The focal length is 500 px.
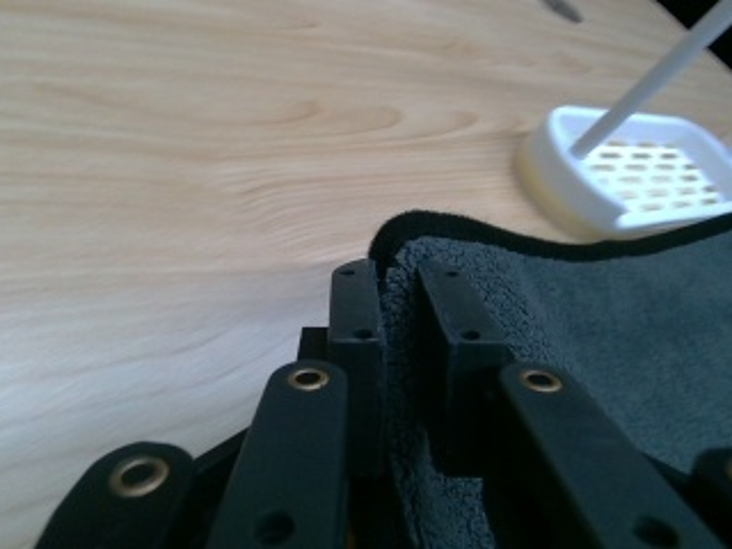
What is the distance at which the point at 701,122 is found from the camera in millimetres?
405

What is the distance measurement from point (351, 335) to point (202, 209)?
0.310 feet

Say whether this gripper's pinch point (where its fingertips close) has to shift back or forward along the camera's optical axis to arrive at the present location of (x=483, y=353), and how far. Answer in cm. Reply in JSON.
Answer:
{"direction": "back", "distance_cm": 3.8}

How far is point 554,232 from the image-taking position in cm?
22.7

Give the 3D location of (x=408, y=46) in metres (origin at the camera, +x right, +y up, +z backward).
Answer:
(0.023, 0.124, -0.271)

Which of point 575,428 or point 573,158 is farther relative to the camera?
point 573,158

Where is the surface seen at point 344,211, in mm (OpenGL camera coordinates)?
(-8, 23, -179)

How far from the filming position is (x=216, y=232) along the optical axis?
15.0 centimetres

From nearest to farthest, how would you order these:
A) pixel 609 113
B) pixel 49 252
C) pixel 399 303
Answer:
pixel 399 303 → pixel 49 252 → pixel 609 113

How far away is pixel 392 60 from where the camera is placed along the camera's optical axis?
0.837ft

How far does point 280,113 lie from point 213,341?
104mm

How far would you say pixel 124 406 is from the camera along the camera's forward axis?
113mm

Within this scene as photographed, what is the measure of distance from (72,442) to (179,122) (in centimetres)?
11.1

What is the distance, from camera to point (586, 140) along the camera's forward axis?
0.21 metres

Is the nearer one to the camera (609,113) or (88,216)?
(88,216)

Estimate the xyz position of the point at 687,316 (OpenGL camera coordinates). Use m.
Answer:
(0.139, -0.018, -0.220)

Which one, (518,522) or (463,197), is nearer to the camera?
(518,522)

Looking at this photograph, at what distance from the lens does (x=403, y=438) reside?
0.298ft

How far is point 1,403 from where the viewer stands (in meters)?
0.10

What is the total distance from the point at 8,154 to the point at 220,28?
0.362 feet

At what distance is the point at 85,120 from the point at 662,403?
0.23 meters

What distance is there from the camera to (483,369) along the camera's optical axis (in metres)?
0.08

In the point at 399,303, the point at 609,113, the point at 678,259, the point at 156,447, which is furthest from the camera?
the point at 678,259

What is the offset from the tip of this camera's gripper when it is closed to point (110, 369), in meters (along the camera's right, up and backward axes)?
(-0.066, -0.015, -0.002)

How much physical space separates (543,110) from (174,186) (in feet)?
0.75

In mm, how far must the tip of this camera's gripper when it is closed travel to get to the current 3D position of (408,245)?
15

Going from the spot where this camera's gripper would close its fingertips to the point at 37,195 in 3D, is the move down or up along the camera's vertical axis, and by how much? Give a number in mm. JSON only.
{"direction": "up", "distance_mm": 29}
